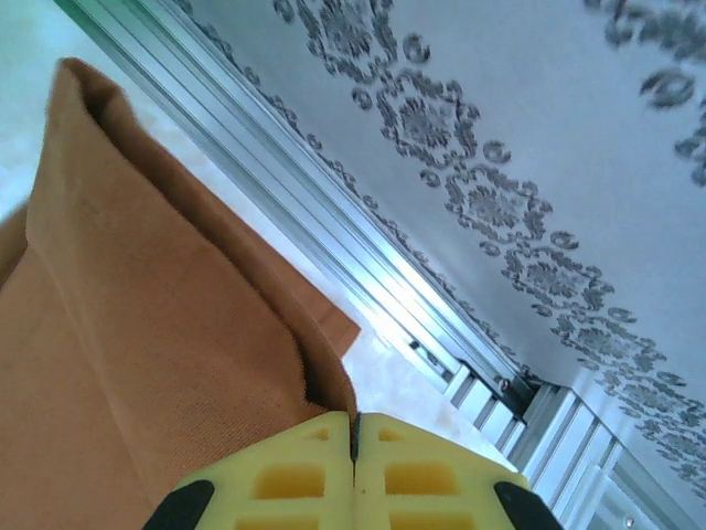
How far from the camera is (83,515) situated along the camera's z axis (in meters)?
0.20

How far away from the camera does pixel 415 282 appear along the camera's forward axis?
34.4 cm

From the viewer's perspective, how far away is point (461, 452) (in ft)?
0.24

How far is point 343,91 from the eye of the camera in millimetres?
244

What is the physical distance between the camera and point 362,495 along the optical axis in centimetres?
6.2

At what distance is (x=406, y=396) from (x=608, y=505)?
23.1 cm

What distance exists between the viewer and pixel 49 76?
0.22m

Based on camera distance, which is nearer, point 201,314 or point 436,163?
point 201,314

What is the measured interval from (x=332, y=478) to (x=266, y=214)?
0.21 metres

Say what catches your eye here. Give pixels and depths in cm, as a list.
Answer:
- long pants (143, 330): 14.5 cm

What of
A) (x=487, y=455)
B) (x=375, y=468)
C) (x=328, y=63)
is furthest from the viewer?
(x=487, y=455)

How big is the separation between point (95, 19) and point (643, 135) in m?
0.27

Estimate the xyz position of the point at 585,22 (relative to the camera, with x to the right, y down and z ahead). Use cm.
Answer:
(7.3, -7.7, 13.4)

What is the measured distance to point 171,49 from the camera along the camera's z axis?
0.25 meters

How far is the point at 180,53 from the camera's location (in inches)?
9.87

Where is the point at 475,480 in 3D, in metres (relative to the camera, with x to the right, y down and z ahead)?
(0.018, 0.031, 0.063)

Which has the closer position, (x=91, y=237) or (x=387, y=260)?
(x=91, y=237)

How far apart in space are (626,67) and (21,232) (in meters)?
0.26
